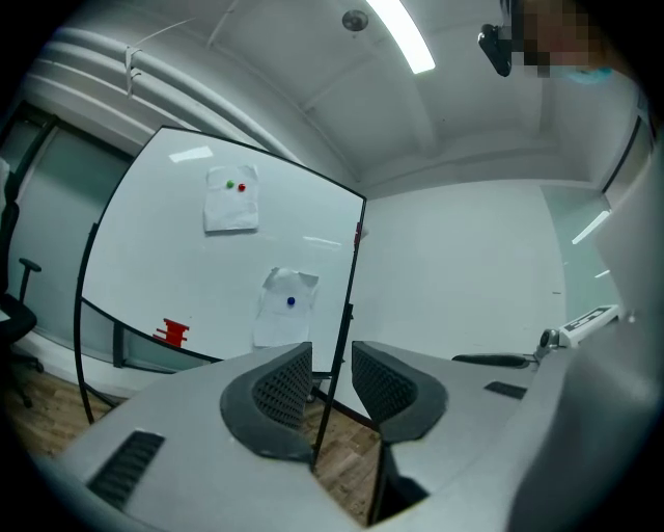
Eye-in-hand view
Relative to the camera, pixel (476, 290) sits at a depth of 0.95 m.
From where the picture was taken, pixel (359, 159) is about 2.25 m away.
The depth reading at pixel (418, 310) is 1.20 m.
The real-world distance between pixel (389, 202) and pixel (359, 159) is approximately 1.04 m.
